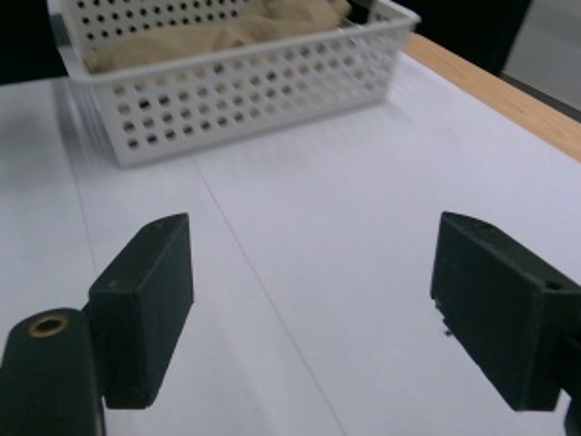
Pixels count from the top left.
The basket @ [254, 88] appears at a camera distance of 33.6 cm.
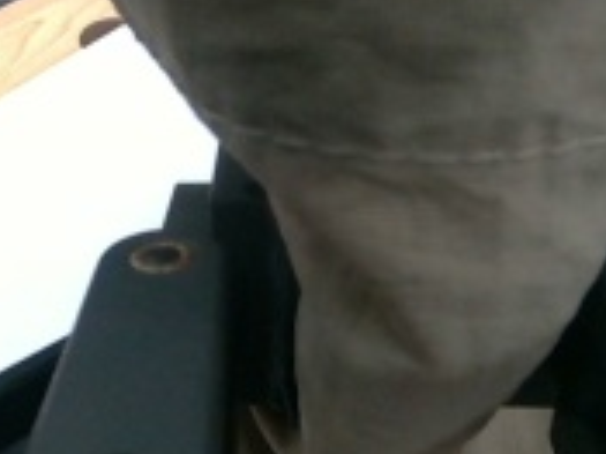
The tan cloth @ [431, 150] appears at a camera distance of 6.2 cm.
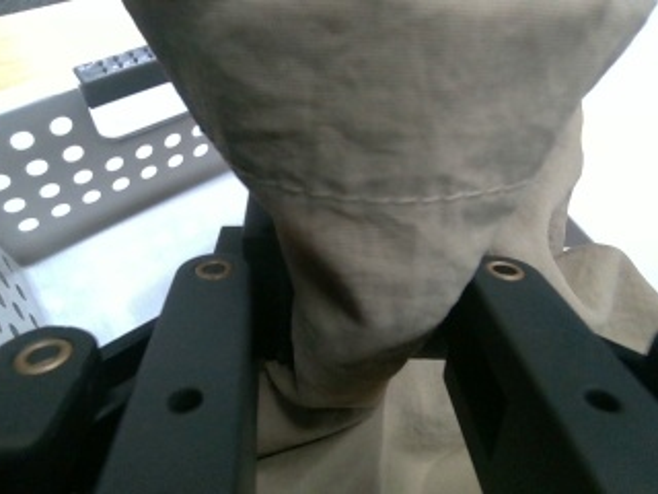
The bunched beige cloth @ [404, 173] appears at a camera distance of 5.8 cm.
